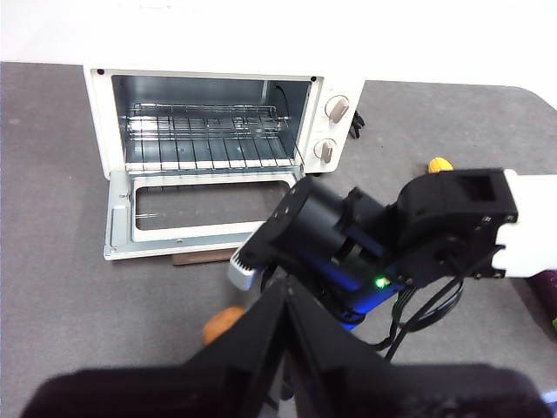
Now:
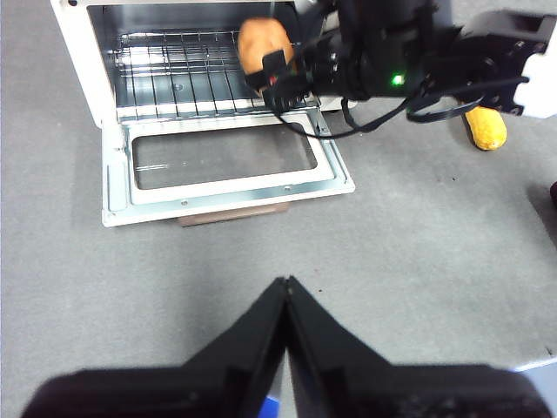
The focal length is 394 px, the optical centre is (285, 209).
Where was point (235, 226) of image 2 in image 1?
[224, 268]
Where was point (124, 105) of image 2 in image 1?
[132, 162]
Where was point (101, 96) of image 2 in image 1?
[113, 150]
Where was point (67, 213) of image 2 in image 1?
[70, 252]
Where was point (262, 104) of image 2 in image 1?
[253, 164]
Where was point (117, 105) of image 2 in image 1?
[126, 161]
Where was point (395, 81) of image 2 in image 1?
moved
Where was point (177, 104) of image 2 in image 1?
[179, 163]
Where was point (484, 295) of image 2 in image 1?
[456, 337]
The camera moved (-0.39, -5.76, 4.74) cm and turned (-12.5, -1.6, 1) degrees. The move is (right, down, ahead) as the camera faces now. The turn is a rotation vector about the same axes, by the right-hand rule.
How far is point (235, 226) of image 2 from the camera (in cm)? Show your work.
Match in image 1: (224, 268)
Lens distortion: small
With the camera's turn undone = (224, 268) rotated by (12.5, 1.6, -1) degrees = (236, 182)
Disparity in y = 182 - 226 = -44 px
Pixels from centre = 182 - 209 = -27 px
Depth = (focal length * move down - pixels from centre * move ahead) / disparity = (394 * (-5.76) - (-27) * 4.74) / (-44) = (-2269.44 - (-127.98)) / (-44) = -2141.46 / (-44) = 48.7 cm
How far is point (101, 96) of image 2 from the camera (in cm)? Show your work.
Match in image 1: (113, 150)
Lens distortion: small
With the camera's turn undone = (113, 150) rotated by (12.5, 1.6, -1) degrees = (115, 62)
Disparity in y = 62 - 96 = -34 px
Pixels from centre = 62 - 209 = -147 px
Depth = (focal length * move down - pixels from centre * move ahead) / disparity = (394 * (-5.76) - (-147) * 4.74) / (-34) = (-2269.44 - (-696.78)) / (-34) = -1572.66 / (-34) = 46.3 cm
